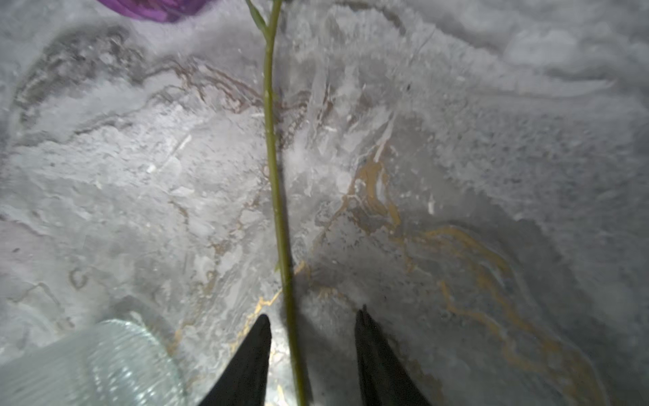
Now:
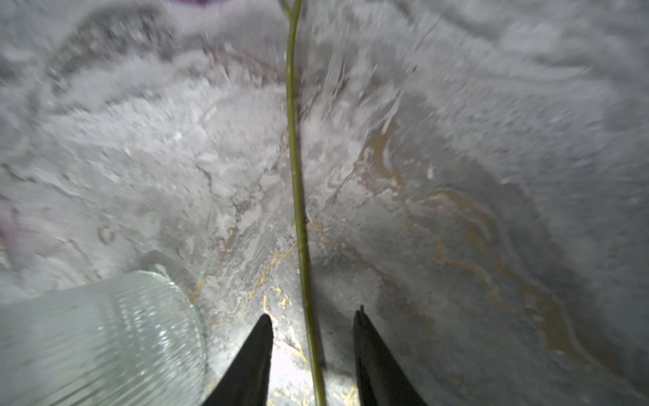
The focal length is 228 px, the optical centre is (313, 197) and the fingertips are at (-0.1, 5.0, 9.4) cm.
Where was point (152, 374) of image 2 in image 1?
out of view
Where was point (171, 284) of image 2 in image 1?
[147, 335]
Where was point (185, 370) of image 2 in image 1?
out of view
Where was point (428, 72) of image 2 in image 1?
[424, 91]
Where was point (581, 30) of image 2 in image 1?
[602, 37]
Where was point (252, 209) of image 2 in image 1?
[233, 249]
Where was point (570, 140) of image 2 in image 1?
[595, 167]
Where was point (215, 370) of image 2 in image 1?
out of view
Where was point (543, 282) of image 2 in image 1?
[570, 337]
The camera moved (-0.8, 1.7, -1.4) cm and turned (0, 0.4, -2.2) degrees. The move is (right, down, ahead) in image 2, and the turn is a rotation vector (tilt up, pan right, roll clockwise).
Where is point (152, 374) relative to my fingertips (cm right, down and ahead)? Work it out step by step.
Match in image 1: out of view, so can't triangulate
Estimated depth ≈ 10.8 cm
Right of the camera ≈ -7.6 cm
Down from the camera ≈ 7.9 cm
From the fingertips = (right, down, depth) - fingertips = (-7.6, 7.9, 10.8) - (-0.1, 5.0, 9.4) = (-7.5, 2.9, 1.4) cm
If I closed now, would that point be between the fingertips? no
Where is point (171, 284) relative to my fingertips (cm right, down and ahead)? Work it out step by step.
Match in image 1: (147, 335)
Lens distortion: small
With the camera's turn undone = (147, 335) rotated by (0, -0.4, 2.2) degrees = (139, 329)
Parallax in y = 329 - 284 = 45 px
Pixels from centre = 329 - 197 = 132 px
Depth = (focal length × move down - pixels from centre × move ahead) / parallax = (228 × 1.7 - 132 × (-1.4)) / 45 = (387.6 - (-184.8)) / 45 = 572.4 / 45 = 12.7 cm
Right of the camera ≈ -7.9 cm
Down from the camera ≈ 4.6 cm
From the fingertips = (right, down, depth) - fingertips = (-7.9, 4.6, 12.7) - (-0.1, 5.0, 9.4) = (-7.8, -0.4, 3.3) cm
If I closed now, would that point be between the fingertips? no
